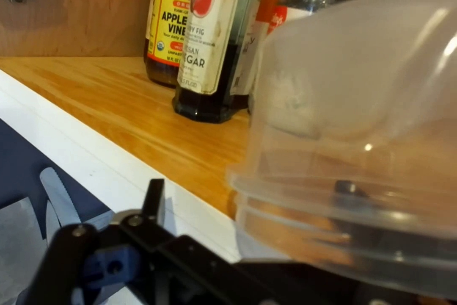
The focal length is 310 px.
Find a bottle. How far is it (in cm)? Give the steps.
Location: (217, 24)
Opposite edges: (183, 52), (236, 62)
Apparent span = √((236 − 183)² + (62 − 52)²) = 54 px
Real span ≈ 4.3 cm
Distance = focal length × real span / apparent span = 310 × 4.3 / 54 = 24.7 cm
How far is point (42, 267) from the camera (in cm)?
9.1
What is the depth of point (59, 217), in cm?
48.3
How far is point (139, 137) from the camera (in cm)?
21.0
